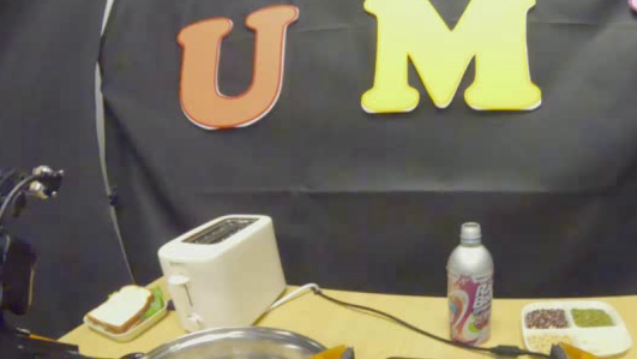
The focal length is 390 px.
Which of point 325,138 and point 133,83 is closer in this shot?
point 325,138

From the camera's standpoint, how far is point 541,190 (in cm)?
65.0

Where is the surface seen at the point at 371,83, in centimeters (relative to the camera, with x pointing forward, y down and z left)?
(76.4, -22.2, -9.8)

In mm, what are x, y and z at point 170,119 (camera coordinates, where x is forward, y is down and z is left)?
(945, -174, 395)

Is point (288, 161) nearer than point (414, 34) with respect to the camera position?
No

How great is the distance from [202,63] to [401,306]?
761 mm

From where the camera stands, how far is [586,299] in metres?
0.509

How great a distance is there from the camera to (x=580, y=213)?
620 millimetres

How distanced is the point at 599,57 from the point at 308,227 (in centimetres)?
74.0

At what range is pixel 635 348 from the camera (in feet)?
1.134

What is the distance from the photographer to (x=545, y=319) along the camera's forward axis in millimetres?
478

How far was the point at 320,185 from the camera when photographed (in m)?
0.836

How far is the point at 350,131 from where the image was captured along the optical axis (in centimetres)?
79.4

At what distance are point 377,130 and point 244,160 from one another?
0.319m

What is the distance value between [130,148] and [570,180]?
110.4 centimetres

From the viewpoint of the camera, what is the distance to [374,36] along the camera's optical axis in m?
0.743

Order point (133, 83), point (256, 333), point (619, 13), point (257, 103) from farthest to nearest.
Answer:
point (133, 83) → point (257, 103) → point (619, 13) → point (256, 333)

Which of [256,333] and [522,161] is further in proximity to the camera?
[522,161]

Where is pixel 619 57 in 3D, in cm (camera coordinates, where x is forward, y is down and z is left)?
(54.6, -29.4, -55.4)

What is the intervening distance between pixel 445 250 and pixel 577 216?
285 mm

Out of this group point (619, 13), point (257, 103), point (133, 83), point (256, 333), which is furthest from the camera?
point (133, 83)

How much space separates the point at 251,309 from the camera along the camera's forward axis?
2.013 feet

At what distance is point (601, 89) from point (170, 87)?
0.990 metres
